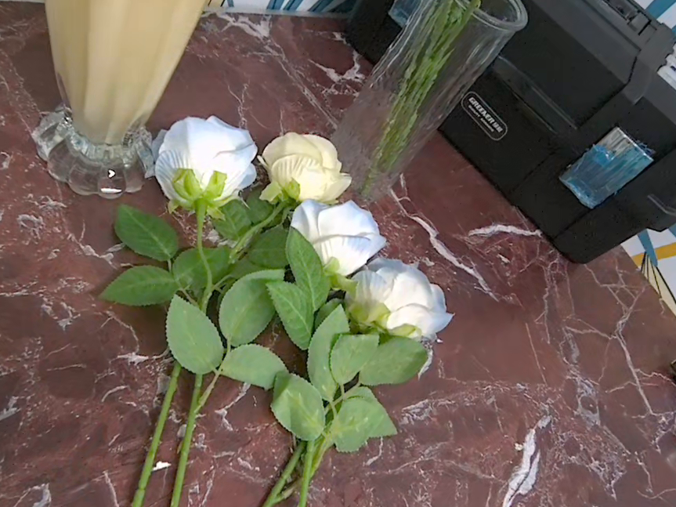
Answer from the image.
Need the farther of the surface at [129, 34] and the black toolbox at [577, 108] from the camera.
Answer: black toolbox at [577, 108]
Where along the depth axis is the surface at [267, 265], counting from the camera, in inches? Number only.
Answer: 16.1
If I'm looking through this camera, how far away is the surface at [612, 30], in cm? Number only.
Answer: 55.7
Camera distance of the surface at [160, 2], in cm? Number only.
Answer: 27.2
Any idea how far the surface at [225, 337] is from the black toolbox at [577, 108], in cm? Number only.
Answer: 42.5
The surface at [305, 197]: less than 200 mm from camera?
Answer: No.
